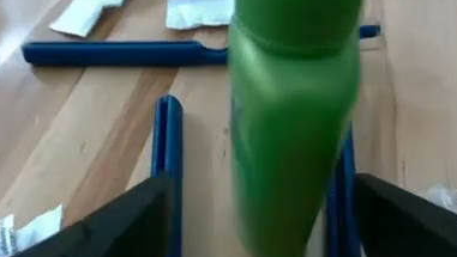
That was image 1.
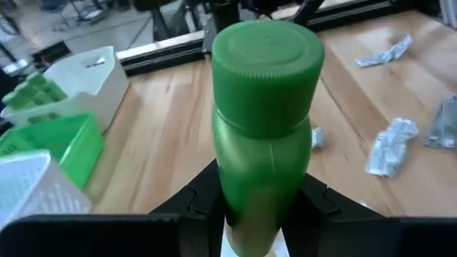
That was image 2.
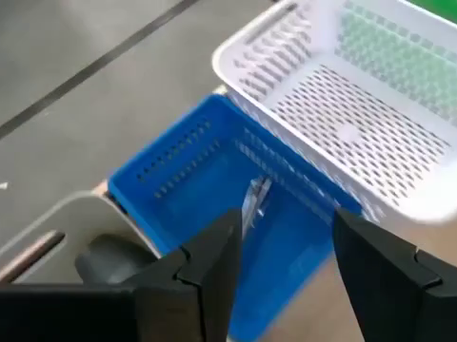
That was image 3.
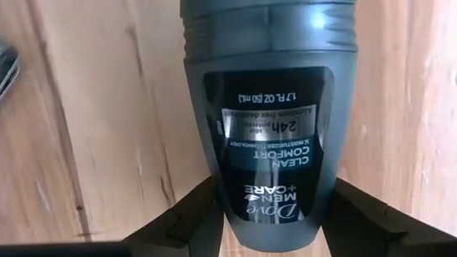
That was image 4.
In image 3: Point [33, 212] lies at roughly 133.9 centimeters from the camera.
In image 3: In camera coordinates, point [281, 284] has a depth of 23.3 centimeters.
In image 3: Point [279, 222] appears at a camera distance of 25.4 centimeters.
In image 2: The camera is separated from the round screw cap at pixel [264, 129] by 5.2 centimeters.
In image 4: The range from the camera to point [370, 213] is 6.7 centimeters.
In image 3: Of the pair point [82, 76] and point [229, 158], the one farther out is point [82, 76].
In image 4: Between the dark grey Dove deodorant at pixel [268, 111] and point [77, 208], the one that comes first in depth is the dark grey Dove deodorant at pixel [268, 111].
